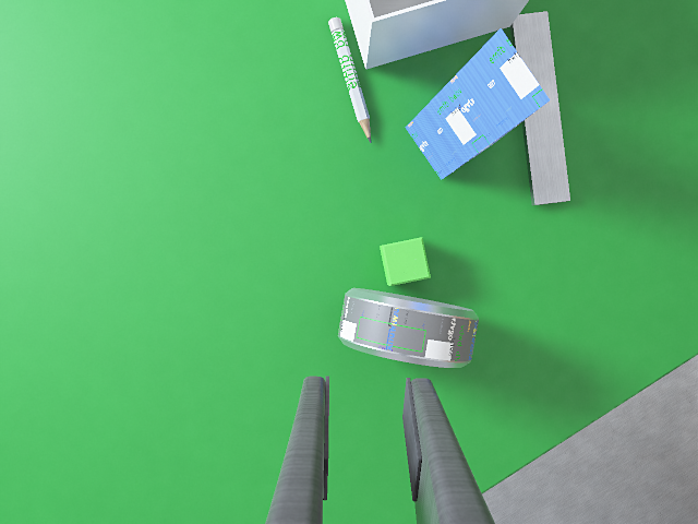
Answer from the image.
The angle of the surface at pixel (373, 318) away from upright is 55°.
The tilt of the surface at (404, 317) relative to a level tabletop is 10°.
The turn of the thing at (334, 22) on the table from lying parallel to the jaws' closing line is 72°.
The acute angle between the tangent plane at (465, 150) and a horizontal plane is 72°.
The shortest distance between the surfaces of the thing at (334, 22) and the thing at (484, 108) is 2.5 centimeters.
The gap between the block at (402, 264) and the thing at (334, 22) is 7.0 centimeters.
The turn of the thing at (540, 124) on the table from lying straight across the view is 83°.
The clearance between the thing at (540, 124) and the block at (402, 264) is 8.2 centimeters.
